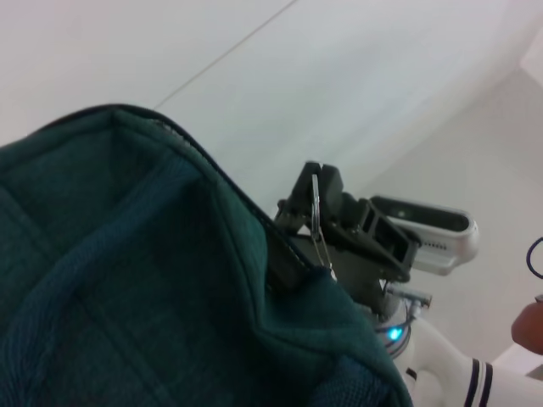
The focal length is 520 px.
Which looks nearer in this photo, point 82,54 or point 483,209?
point 82,54

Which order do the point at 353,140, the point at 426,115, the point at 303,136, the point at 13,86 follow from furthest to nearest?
1. the point at 426,115
2. the point at 353,140
3. the point at 303,136
4. the point at 13,86

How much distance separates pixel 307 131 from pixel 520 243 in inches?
39.53

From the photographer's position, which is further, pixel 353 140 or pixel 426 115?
pixel 426 115

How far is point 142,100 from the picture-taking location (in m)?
0.622

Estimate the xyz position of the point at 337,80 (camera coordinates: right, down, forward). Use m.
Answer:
(0.125, -0.222, 0.912)

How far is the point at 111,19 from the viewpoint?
0.497 metres

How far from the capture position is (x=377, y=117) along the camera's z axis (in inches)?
47.76

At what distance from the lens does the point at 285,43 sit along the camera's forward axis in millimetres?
716

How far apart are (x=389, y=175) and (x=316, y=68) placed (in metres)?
0.925

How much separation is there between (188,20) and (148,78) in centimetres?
8.2

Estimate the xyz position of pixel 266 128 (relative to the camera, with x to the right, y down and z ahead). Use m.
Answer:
(0.001, -0.133, 0.889)

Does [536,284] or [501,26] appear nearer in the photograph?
[501,26]

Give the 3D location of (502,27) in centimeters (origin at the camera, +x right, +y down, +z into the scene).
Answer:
(57.7, -43.6, 127.4)

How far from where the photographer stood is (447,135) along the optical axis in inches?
67.84

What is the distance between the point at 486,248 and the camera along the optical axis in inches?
64.95

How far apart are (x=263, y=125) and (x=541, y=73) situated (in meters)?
1.322

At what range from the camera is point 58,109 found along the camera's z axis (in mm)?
548

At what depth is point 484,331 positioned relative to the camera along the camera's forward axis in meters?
1.610

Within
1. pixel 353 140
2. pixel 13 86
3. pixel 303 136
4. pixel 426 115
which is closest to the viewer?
pixel 13 86

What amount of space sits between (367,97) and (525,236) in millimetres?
909

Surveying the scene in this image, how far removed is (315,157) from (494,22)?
519 millimetres

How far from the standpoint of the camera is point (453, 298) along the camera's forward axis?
162.2 cm
